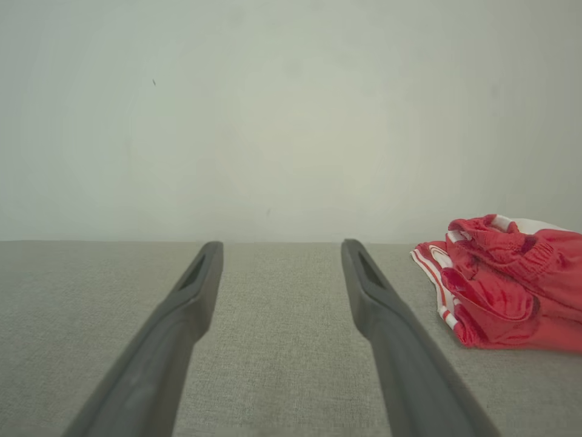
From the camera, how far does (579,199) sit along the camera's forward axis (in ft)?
1.726

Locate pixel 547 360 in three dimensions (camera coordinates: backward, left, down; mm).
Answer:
(-228, -211, 116)

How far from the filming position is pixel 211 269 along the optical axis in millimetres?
95

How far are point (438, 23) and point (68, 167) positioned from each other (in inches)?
29.53

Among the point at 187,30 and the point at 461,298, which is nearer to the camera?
the point at 461,298

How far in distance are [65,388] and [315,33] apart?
0.563 m

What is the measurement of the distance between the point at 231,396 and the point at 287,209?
42.9 centimetres

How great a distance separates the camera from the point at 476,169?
1.767ft

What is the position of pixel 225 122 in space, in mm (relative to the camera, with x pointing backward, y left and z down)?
(-572, 122, -178)

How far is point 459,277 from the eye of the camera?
27.0cm

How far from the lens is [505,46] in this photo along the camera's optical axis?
0.476 m

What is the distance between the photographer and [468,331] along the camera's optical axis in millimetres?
241

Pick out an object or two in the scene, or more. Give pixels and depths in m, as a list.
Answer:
- garment (535, 291): 0.247 m

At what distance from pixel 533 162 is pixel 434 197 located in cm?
17.1

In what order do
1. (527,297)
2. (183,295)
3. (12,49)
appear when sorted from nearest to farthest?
(183,295) < (527,297) < (12,49)

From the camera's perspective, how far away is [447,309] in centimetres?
26.3

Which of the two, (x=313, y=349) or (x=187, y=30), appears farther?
(x=187, y=30)

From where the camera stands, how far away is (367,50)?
0.507 metres
